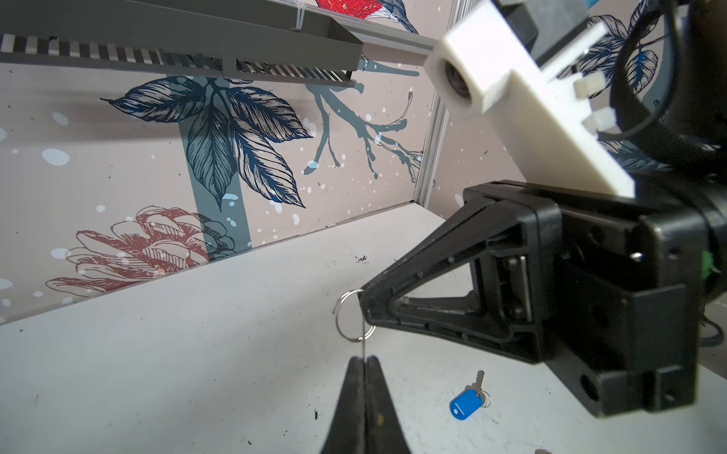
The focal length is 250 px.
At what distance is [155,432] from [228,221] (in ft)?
1.13

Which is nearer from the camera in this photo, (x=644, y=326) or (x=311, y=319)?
(x=644, y=326)

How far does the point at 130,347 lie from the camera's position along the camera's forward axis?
350 mm

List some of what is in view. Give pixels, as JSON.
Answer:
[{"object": "small wire ring", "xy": [350, 316]}]

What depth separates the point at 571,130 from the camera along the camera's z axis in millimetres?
90

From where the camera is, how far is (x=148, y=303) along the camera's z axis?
1.355 ft

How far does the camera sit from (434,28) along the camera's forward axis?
0.66 meters

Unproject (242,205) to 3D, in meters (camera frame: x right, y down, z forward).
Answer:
(-0.255, -0.034, 0.547)

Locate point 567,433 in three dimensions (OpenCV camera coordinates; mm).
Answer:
(257, 248, 320)

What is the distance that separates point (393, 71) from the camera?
64.5 cm

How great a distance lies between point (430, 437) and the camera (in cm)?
30.1

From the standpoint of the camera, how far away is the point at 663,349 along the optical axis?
0.08 metres

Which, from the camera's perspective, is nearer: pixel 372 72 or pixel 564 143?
pixel 564 143

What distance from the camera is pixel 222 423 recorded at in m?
0.29

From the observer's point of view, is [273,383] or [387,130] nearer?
[273,383]

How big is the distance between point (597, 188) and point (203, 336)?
0.46 metres

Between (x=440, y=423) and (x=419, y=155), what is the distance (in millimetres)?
684

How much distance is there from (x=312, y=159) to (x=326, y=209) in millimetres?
136
